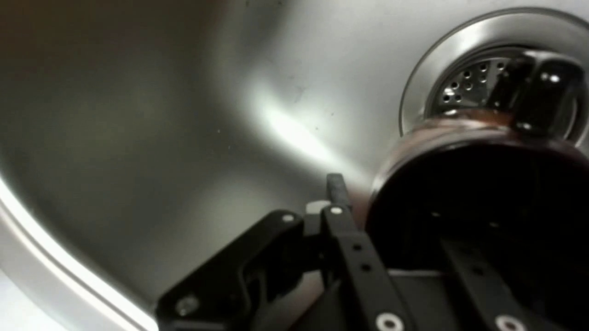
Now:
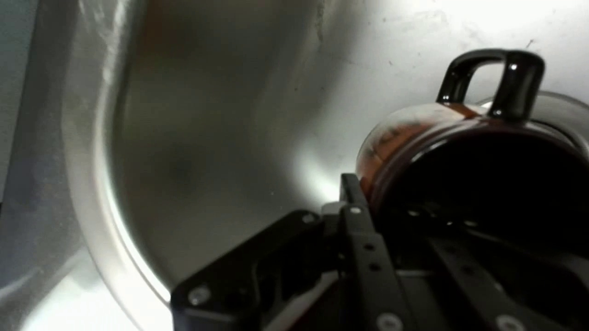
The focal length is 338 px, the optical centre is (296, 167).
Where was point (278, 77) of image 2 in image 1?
out of view
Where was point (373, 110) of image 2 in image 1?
[341, 33]
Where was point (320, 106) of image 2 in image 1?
[277, 27]
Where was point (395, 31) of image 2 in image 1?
out of view
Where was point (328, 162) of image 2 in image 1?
[287, 97]
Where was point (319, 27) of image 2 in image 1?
out of view
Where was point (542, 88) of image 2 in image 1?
[541, 7]
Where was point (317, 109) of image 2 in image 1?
[275, 30]
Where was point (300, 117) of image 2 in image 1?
[254, 41]
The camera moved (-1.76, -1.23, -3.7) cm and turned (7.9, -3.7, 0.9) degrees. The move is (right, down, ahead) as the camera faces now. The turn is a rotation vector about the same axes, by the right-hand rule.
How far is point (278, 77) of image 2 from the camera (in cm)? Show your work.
Match in image 1: out of view, so can't triangulate
Estimated depth ~ 27.1 cm
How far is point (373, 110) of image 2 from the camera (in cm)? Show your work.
Match in image 1: (341, 33)
Lens distortion: small
With the camera's turn undone = (341, 33) rotated by (-7.9, 3.7, -0.9) degrees = (359, 83)
Disparity in y = 83 - 110 = -27 px
Pixels from centre = 83 - 167 = -84 px
Depth = (focal length * move down - pixels from centre * move ahead) / disparity = (338 * (-1.23) - (-84) * (-3.7)) / (-27) = (-415.74 - 310.8) / (-27) = -726.54 / (-27) = 26.9 cm
